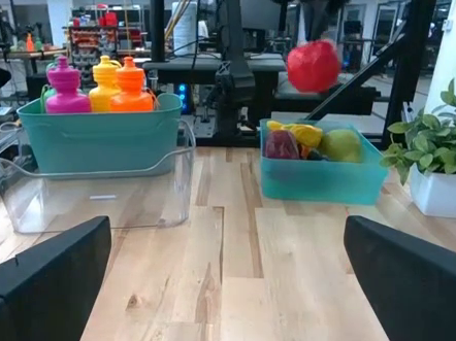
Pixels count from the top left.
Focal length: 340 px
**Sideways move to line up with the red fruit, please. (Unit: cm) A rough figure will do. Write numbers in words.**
Right by fifteen centimetres.

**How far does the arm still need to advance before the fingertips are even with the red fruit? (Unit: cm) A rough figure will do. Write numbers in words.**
Forty centimetres.

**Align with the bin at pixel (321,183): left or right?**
Right.

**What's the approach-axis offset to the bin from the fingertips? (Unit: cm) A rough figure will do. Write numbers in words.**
Thirty-six centimetres.

